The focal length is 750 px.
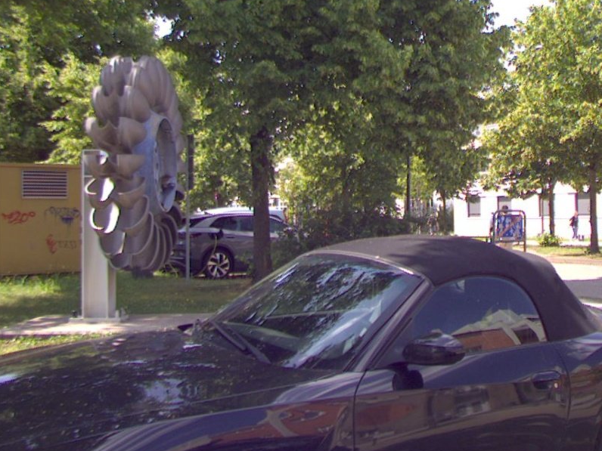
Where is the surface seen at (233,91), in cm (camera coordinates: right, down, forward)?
(-98, -191, 1114)

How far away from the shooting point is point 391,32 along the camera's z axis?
11081 millimetres

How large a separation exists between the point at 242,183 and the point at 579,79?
25.0 m

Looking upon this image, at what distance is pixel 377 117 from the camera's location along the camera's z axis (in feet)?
40.1

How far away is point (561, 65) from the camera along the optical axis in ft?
68.5

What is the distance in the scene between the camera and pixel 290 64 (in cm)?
1194

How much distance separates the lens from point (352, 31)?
36.3ft

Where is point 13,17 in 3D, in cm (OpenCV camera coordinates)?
(-1054, -740, 2844)

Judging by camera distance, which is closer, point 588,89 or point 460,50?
point 460,50

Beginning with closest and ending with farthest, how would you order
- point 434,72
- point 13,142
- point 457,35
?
point 434,72 < point 457,35 < point 13,142

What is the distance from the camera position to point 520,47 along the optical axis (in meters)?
23.8

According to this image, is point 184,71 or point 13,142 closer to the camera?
point 184,71

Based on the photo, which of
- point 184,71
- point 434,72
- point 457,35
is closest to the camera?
point 434,72

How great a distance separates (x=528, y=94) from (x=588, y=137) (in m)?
2.95

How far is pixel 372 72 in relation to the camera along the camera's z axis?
9.85 m

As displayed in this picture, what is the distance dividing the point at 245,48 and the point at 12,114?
2057cm

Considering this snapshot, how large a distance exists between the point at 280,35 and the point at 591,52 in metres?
12.2

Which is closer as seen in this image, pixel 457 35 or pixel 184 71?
pixel 457 35

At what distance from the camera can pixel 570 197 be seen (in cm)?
4700

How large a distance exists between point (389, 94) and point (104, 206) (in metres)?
4.26

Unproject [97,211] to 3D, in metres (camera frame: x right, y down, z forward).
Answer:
(-2.20, -0.14, 8.42)

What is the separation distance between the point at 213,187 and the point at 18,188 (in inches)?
1095

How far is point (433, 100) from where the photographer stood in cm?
1039
